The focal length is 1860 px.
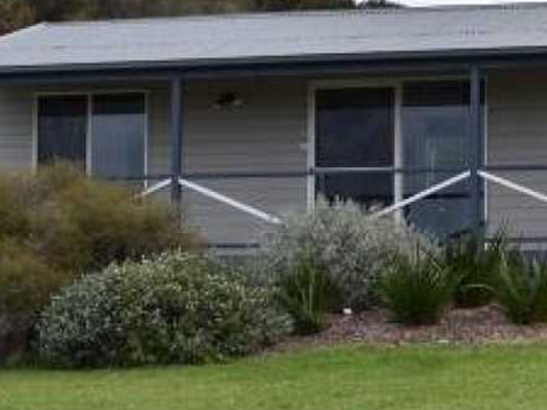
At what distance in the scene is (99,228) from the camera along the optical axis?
19401mm

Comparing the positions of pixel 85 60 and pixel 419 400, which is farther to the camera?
pixel 85 60

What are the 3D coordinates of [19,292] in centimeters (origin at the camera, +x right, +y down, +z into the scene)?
(-248, 85, 1827)

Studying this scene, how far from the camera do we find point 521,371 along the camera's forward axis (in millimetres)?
15327

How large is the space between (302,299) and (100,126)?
7388 mm

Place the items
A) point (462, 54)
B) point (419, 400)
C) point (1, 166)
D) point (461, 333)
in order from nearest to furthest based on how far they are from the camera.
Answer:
point (419, 400) < point (461, 333) < point (462, 54) < point (1, 166)

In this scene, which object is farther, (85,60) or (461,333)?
(85,60)

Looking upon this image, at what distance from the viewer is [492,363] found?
16.0 meters

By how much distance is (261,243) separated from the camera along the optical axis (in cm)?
2032

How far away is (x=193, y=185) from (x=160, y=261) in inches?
177

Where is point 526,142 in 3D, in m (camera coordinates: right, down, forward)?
(3.20, -0.79, 23.36)

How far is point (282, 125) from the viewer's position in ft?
80.2

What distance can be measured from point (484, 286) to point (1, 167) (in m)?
8.36

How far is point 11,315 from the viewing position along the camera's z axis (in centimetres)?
1830

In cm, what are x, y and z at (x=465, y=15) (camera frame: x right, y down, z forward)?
(261, -258, 2519)

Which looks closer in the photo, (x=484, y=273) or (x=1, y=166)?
(x=484, y=273)

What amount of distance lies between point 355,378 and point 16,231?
17.4 feet

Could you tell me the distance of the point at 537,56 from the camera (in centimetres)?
2125

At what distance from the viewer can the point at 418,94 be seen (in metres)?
23.6

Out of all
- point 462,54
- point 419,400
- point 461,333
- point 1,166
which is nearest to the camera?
point 419,400

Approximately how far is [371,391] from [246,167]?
33.4ft

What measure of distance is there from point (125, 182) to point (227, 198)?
1291 mm

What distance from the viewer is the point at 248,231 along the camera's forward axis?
24.2 meters
